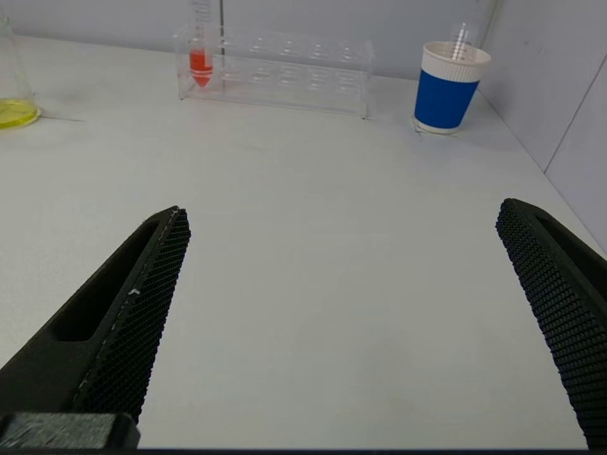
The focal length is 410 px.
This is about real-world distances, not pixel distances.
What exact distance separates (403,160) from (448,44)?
0.172 meters

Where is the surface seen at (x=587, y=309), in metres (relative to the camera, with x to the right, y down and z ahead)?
(0.058, 0.017, 0.083)

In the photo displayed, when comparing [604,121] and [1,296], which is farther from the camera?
[604,121]

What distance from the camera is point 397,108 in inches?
21.97

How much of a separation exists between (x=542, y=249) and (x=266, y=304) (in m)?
0.196

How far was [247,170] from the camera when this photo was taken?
0.398 metres

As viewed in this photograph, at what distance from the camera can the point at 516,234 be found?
11.5 cm

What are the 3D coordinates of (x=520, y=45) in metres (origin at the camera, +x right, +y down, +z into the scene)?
(0.283, -0.238, 0.532)

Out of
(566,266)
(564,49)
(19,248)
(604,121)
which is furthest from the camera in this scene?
(564,49)

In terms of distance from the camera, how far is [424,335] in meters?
0.261

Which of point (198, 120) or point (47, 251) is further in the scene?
point (198, 120)

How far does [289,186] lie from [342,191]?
49mm

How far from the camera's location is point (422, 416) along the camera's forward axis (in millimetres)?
218

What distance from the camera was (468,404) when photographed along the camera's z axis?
0.741 feet

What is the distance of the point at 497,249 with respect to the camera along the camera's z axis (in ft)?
1.109

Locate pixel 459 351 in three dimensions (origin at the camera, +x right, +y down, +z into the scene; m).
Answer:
(0.098, 0.078, 0.254)

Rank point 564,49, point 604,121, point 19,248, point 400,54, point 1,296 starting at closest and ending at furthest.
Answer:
point 1,296
point 19,248
point 604,121
point 564,49
point 400,54

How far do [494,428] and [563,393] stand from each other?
0.055 metres

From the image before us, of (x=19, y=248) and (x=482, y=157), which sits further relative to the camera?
(x=482, y=157)

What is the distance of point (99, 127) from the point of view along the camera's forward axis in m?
0.441

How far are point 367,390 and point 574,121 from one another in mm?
360

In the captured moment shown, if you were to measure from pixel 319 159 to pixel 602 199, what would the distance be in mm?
264

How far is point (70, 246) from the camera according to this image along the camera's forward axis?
298mm
